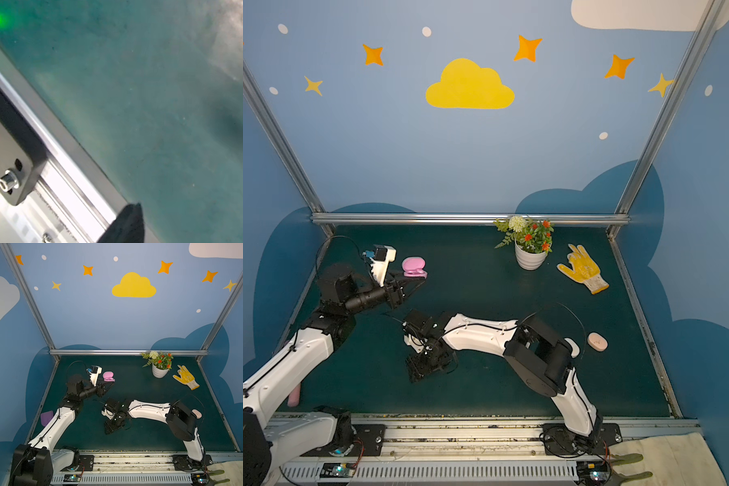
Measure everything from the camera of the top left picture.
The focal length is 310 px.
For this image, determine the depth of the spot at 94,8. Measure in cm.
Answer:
approximately 13.3 cm
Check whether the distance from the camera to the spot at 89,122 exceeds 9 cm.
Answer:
yes
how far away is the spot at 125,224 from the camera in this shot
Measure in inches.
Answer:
approximately 3.8 in
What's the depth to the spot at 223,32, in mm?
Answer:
approximately 94 mm
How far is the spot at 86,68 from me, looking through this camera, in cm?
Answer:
approximately 15.5 cm
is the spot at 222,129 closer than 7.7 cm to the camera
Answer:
no
